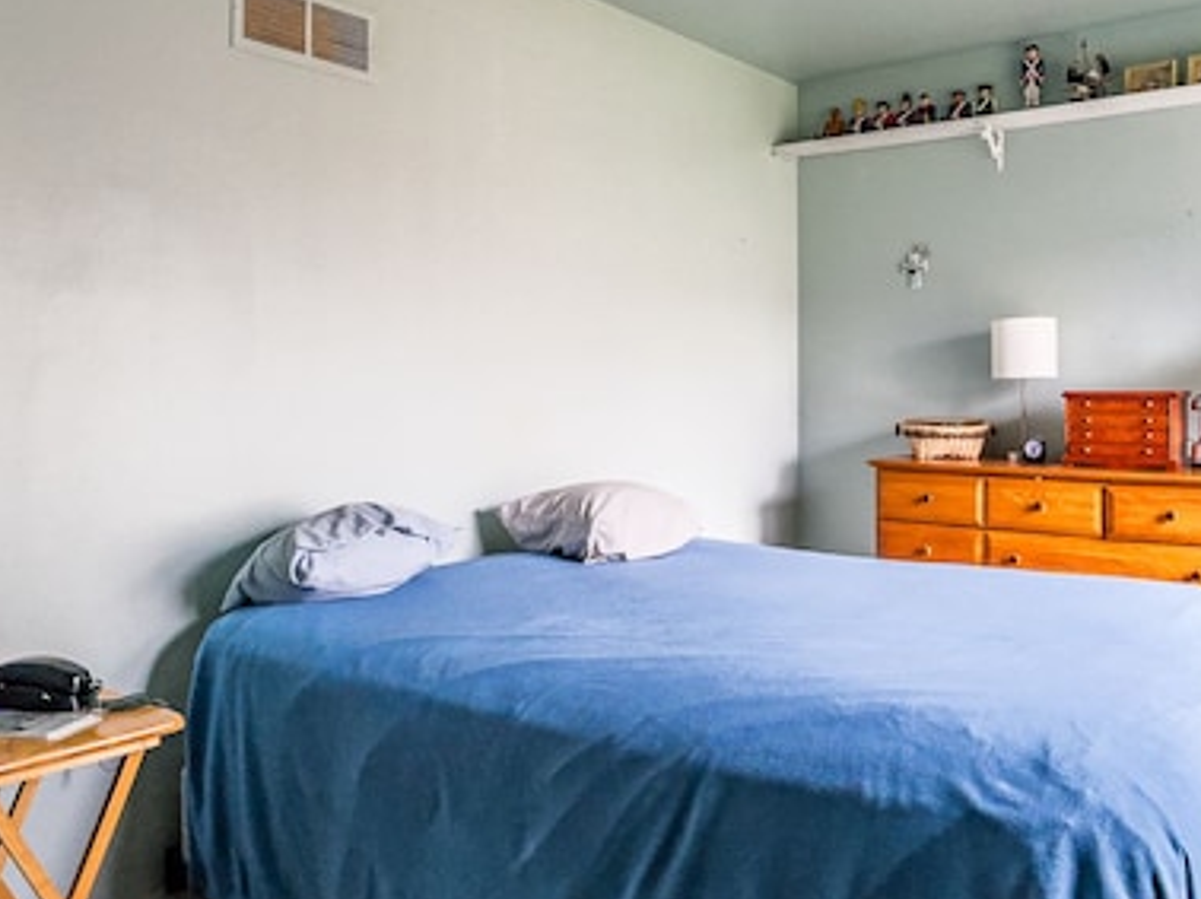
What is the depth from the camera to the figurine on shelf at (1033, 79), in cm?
423.0
